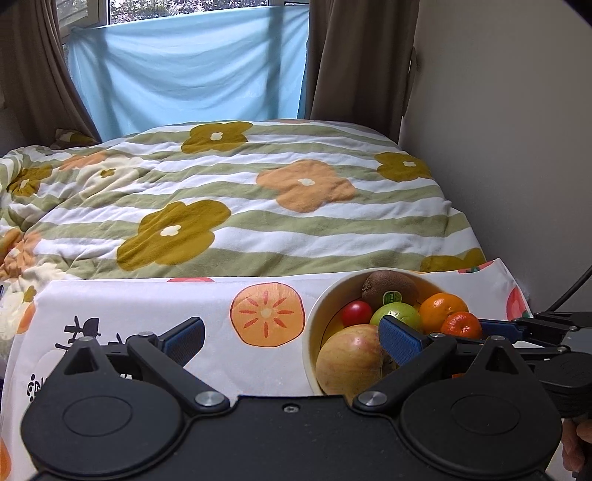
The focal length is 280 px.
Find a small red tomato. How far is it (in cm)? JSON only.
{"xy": [358, 311], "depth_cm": 27.1}
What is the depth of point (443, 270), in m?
0.593
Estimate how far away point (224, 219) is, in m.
0.664
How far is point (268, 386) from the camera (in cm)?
24.3
